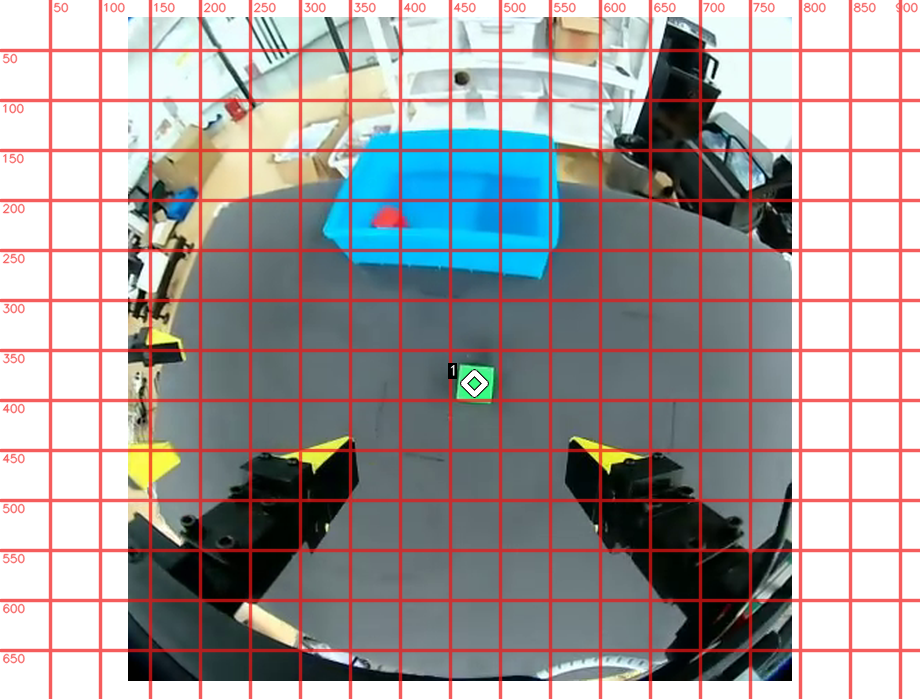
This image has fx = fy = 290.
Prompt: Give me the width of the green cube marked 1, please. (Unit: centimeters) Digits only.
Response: 3.2

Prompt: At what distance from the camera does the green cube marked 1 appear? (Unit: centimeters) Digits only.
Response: 24.0

